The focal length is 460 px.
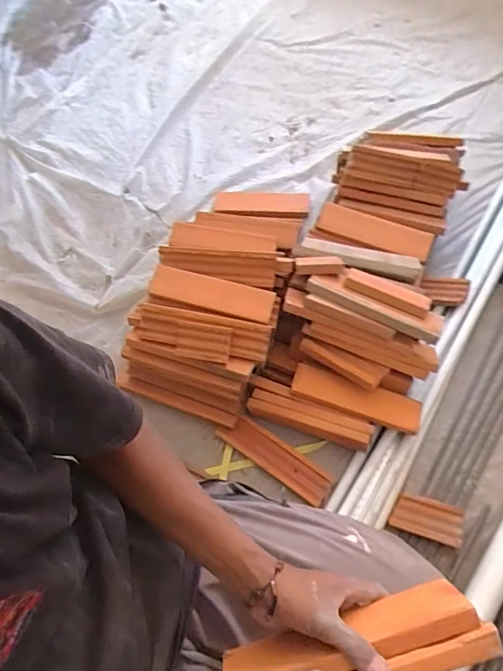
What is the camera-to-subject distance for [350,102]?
1307mm

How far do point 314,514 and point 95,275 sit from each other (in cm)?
73.3

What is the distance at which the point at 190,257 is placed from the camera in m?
0.860

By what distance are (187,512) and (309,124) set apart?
3.755ft

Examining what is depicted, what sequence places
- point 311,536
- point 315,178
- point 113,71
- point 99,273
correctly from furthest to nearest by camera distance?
point 113,71 > point 315,178 > point 99,273 > point 311,536

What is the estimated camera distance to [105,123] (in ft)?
4.212

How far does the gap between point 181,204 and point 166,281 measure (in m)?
0.389

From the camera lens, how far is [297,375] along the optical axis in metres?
0.844

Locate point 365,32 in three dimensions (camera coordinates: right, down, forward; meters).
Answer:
(0.354, -0.940, 1.415)

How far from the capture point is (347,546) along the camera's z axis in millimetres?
591

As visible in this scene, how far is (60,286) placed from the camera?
3.381ft

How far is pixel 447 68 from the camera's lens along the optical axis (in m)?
1.329

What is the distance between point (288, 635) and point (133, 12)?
178.4cm

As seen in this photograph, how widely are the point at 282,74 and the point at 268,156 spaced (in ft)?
1.125

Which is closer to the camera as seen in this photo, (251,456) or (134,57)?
(251,456)

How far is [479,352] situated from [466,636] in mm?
645

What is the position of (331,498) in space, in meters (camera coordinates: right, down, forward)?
(0.140, 0.286, 0.800)

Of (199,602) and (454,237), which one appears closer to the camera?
(199,602)

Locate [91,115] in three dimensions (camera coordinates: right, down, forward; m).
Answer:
(-0.457, -0.626, 1.297)

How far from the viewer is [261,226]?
3.224 feet

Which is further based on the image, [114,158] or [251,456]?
[114,158]

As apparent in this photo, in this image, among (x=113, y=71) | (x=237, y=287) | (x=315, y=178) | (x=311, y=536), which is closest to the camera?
(x=311, y=536)

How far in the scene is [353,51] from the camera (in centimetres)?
141.3
